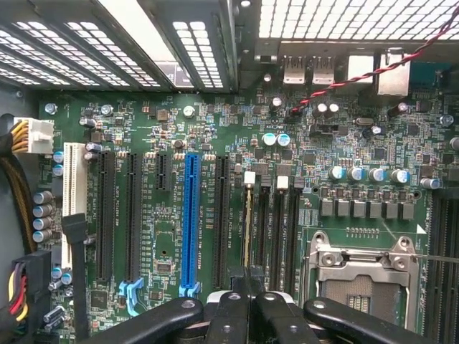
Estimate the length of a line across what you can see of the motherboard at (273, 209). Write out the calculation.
Actual size ≈ 26.4 cm
Endpoints: (52, 215), (432, 205)
Size in the image = √((432 - 52)² + (215 - 205)²) = 380 px
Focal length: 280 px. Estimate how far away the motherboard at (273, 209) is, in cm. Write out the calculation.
Distance from the camera = focal length · actual size / size in the image = 280 · 26.4 / 380 = 19.5 cm
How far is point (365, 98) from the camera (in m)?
0.176
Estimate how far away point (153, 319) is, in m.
0.082
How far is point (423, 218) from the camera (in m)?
0.186
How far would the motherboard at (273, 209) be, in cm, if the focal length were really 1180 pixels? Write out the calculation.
Distance from the camera = focal length · actual size / size in the image = 1180 · 26.4 / 380 = 82.0 cm
